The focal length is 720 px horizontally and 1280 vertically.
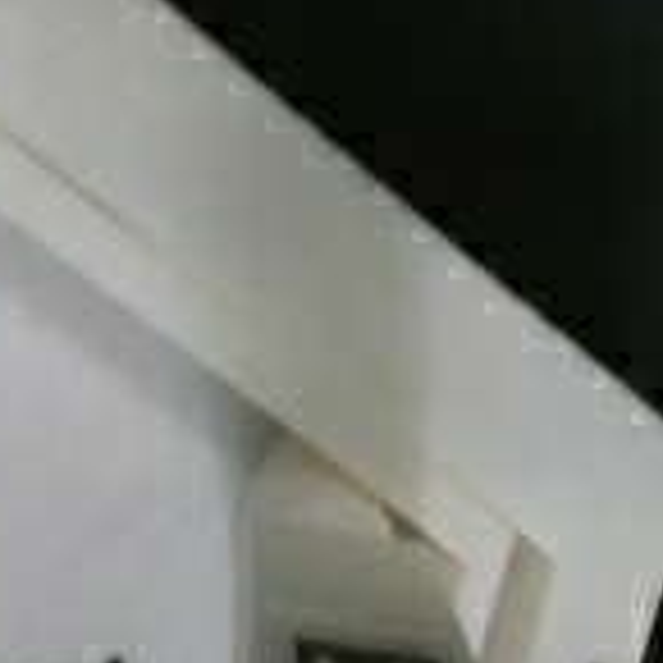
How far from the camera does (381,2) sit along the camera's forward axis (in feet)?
0.46

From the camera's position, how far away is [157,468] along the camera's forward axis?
144 mm

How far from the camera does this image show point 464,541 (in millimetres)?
125

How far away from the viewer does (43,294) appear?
138 mm

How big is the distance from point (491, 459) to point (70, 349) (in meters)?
0.08

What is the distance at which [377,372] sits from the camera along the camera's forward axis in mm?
120

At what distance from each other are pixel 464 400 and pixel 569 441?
19 millimetres

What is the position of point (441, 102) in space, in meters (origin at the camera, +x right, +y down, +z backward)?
(0.022, -0.025, -0.144)

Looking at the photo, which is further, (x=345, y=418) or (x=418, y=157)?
(x=418, y=157)

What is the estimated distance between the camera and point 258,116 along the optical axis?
11.3cm

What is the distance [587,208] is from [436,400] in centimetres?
4.9

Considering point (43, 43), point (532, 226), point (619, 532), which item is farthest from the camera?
point (532, 226)

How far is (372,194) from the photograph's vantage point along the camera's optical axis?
0.12m

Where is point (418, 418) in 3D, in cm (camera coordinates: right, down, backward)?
(1.5, 0.8, -12.2)

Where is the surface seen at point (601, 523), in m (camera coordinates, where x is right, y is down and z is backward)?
(0.047, 0.019, -0.128)

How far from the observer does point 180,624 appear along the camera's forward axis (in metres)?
0.15

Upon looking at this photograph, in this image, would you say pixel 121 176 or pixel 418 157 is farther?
pixel 418 157

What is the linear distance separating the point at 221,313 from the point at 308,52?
0.129 feet

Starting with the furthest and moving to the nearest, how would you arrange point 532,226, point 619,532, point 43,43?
point 532,226, point 619,532, point 43,43

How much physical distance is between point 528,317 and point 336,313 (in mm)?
32

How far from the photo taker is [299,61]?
0.14 meters

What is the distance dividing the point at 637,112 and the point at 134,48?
0.326 feet

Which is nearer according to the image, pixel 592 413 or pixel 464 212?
pixel 592 413
